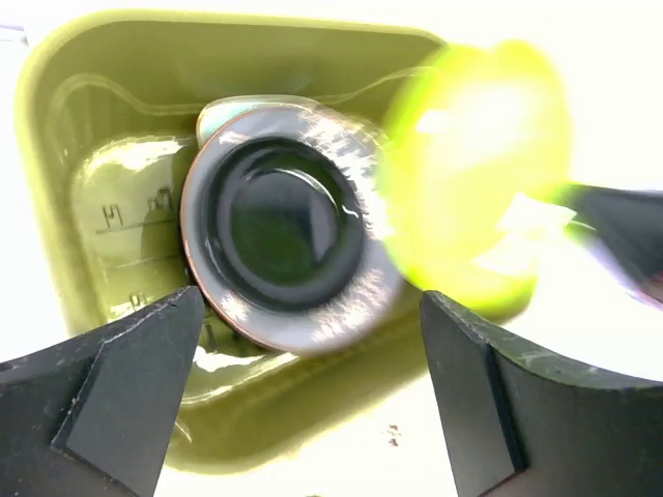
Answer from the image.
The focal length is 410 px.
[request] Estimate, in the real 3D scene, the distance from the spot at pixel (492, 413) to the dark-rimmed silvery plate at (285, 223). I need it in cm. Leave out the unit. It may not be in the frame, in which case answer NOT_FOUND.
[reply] 26.9
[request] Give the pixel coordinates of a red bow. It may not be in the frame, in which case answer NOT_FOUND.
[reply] NOT_FOUND
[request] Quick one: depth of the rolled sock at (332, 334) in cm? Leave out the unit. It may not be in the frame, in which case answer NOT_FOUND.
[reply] NOT_FOUND
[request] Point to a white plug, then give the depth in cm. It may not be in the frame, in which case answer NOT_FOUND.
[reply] NOT_FOUND
